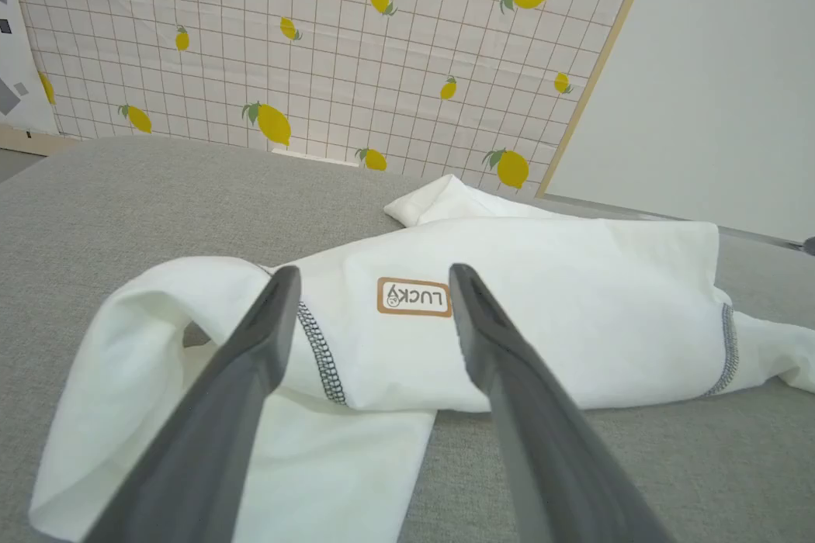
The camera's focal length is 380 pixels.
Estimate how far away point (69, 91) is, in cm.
92.3
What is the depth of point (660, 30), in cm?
85.9
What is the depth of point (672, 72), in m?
0.909
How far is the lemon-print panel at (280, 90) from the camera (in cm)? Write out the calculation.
True size ≈ 125.0 cm
Edge pixels: (55, 90), (584, 90)
Size in pixels = 584 - 55 = 529 px
Depth = focal length · true size / size in pixels = 380 · 125.0 / 529 = 89.8 cm
